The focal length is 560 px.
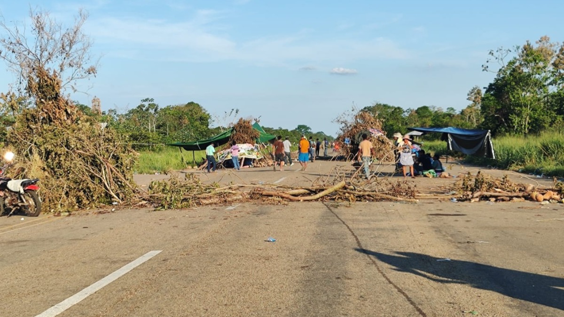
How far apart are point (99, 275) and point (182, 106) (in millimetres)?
67133

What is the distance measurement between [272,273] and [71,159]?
32.2 feet

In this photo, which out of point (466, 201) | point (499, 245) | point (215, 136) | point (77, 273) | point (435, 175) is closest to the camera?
point (77, 273)

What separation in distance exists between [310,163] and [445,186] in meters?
20.9

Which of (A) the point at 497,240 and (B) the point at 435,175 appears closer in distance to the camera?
(A) the point at 497,240

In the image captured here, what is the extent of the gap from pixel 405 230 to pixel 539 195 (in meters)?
5.77

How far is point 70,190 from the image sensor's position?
14.8 metres

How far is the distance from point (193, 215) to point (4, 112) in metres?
8.96

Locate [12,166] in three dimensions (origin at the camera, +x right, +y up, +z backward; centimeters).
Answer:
(-724, -23, -1504)

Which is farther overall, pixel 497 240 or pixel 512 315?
pixel 497 240

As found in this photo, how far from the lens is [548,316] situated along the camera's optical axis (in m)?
5.17

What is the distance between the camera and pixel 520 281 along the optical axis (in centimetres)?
642

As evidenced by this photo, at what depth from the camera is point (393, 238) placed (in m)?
9.29

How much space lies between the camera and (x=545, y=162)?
27.5m

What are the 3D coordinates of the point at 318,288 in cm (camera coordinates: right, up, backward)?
(40, -145, -622)

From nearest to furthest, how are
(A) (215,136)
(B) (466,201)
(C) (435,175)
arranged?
(B) (466,201), (C) (435,175), (A) (215,136)

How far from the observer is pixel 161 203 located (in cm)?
1459

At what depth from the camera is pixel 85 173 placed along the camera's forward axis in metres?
14.9

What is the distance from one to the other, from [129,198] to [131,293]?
948cm

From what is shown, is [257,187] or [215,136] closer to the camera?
[257,187]

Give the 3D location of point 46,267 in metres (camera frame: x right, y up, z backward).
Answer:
(-3.22, -1.50, -7.67)

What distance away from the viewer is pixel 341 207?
13.7 metres

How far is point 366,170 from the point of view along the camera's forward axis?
60.4ft
